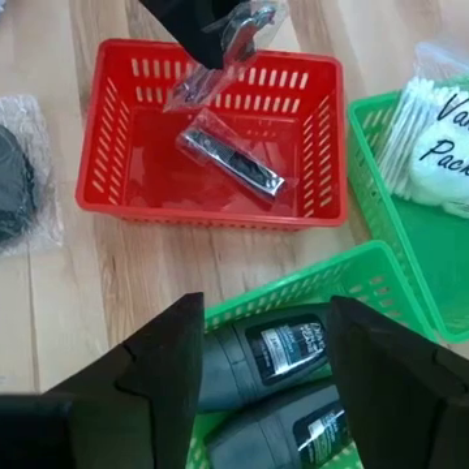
What two moves in the plane perpendicular to the gripper's axis would put the TCP in line with the dark grey bottles @ [267, 369]?
Answer: right 1.1 cm; down 9.2 cm
How far does the arm still need to advance before the fingertips are even with the dark grey bottles @ [267, 369]?
Answer: ~9.3 cm
